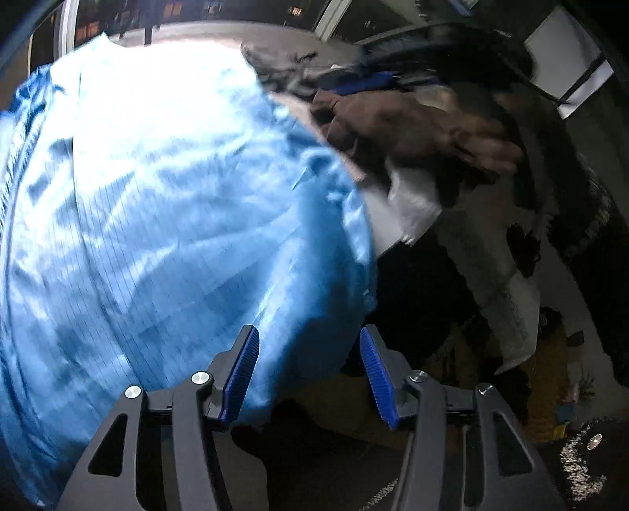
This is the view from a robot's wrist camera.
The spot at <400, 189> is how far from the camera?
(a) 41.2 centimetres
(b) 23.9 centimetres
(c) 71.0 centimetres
(b) 23.9 centimetres

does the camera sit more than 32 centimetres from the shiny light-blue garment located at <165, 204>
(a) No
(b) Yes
(a) No

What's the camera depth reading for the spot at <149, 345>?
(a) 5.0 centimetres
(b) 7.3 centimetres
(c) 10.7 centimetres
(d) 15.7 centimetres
(c) 10.7 centimetres

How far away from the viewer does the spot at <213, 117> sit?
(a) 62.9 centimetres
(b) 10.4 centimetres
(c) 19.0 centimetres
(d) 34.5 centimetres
(c) 19.0 centimetres

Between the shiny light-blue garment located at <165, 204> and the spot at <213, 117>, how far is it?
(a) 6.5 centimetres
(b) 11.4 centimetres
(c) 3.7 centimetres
(b) 11.4 centimetres

